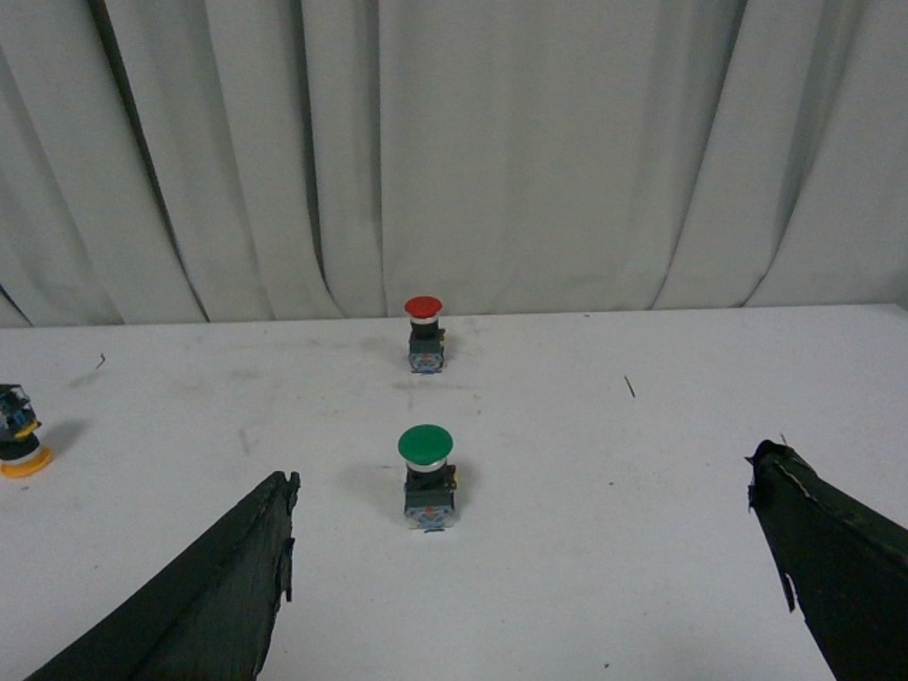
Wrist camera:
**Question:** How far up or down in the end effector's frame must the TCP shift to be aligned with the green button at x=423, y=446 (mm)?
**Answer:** down 183 mm

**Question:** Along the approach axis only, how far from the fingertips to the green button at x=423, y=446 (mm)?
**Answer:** 225 mm

